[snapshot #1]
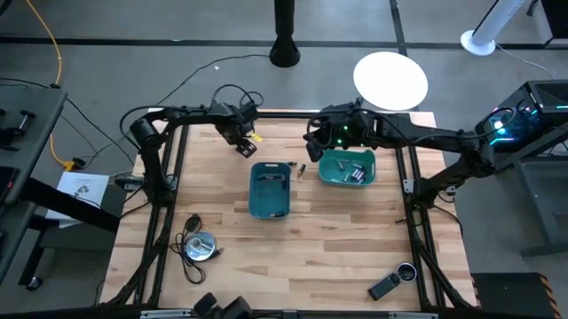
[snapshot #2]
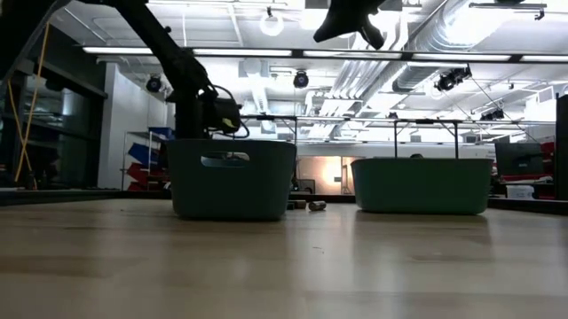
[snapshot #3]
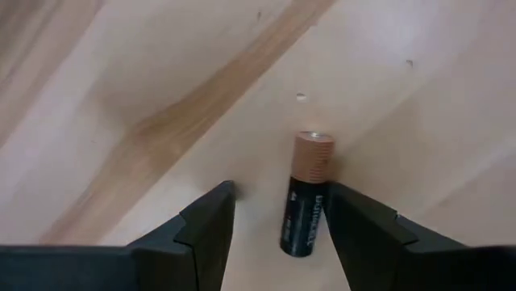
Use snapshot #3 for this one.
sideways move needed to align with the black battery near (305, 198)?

0.7 centimeters to the right

